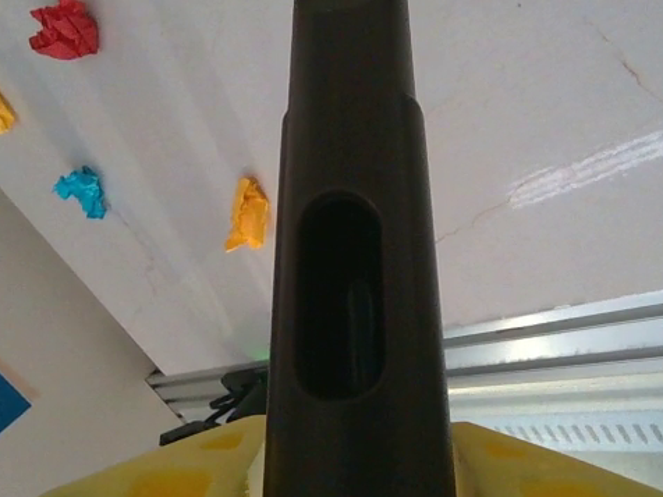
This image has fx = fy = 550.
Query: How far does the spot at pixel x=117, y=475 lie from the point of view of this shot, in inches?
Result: 2.9 in
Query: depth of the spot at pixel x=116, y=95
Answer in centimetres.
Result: 44.8 cm
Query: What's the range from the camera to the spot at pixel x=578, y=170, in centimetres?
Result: 27.3 cm
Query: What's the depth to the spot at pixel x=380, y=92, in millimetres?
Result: 84 mm
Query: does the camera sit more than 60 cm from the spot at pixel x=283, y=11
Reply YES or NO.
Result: NO
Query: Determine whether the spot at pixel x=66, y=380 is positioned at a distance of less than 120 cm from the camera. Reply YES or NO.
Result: YES
